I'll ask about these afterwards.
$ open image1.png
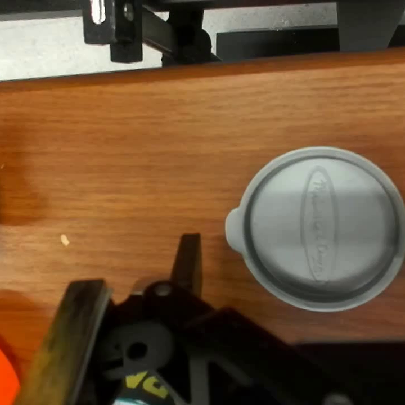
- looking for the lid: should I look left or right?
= right
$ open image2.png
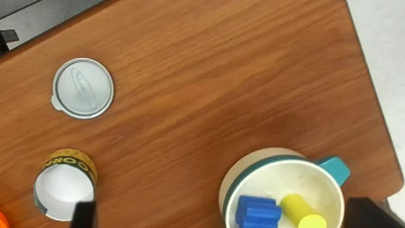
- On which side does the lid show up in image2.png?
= left
